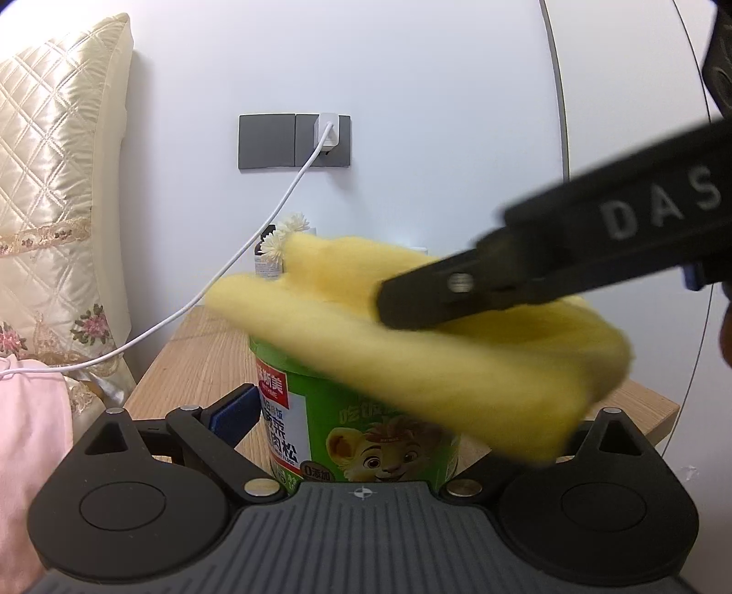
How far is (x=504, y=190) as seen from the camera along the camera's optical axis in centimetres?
56.8

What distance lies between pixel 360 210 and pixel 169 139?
316mm

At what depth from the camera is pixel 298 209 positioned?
0.485 meters

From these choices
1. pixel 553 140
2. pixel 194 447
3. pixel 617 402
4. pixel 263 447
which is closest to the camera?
pixel 194 447

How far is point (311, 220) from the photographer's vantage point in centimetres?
49.5

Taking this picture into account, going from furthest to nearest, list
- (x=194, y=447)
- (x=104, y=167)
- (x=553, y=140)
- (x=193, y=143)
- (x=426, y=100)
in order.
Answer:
1. (x=553, y=140)
2. (x=426, y=100)
3. (x=193, y=143)
4. (x=104, y=167)
5. (x=194, y=447)

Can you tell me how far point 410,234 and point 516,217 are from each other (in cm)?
50.0

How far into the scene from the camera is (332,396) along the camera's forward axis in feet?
0.315

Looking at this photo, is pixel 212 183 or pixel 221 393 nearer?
pixel 221 393

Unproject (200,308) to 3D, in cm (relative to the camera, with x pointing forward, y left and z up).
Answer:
(45.3, 23.6, -0.4)

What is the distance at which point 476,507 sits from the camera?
0.053 meters

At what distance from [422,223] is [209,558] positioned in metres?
0.546

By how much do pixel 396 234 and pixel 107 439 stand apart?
1.653 feet

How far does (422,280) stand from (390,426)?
1.79 inches

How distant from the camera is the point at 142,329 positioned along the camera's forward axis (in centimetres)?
45.1

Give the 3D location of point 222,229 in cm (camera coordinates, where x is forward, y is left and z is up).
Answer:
(46.1, 20.7, 11.0)

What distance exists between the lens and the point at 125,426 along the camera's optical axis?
0.074 m

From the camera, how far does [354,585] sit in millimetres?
36

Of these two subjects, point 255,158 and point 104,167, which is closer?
point 104,167

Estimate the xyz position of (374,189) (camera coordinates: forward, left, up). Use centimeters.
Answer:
(50.9, -1.3, 17.9)

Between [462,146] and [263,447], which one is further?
[462,146]

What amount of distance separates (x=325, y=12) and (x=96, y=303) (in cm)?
55.3

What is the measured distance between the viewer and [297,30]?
40.7 centimetres
